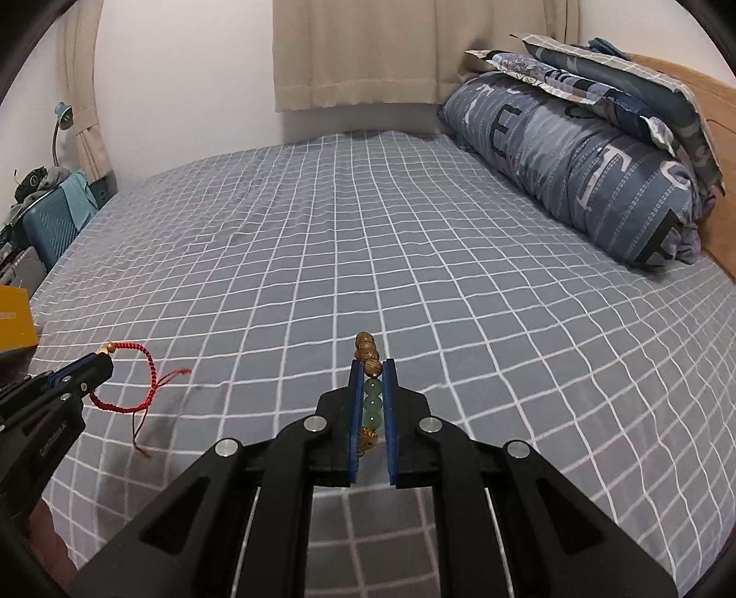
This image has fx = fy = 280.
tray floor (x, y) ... Tray floor not found
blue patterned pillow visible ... Yes
